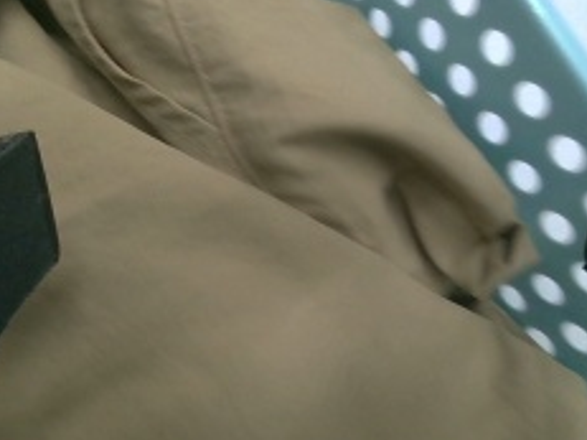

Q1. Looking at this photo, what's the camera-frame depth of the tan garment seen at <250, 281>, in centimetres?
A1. The camera is 11.6 cm from the tan garment seen at <250, 281>.

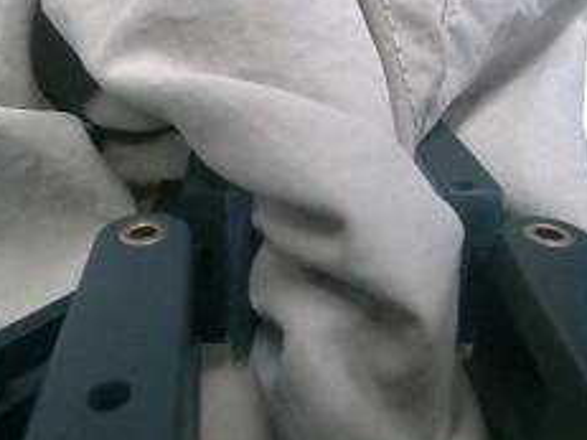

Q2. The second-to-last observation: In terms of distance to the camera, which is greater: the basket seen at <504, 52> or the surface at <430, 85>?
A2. The surface at <430, 85>, it's more distant.

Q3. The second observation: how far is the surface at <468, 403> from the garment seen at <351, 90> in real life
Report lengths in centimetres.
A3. Roughly 5.3 cm.

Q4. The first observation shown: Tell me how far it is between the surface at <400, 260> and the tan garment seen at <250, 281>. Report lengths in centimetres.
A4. About 4.3 cm, straight-line.

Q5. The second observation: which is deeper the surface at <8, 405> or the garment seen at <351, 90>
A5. That's the garment seen at <351, 90>.

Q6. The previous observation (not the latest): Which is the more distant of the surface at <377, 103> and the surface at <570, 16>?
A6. The surface at <570, 16> is further.

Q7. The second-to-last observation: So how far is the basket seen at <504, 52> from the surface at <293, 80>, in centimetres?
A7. Just about 5.3 cm.

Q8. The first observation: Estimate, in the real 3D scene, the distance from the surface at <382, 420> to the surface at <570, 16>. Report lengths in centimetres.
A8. Roughly 19.5 cm.

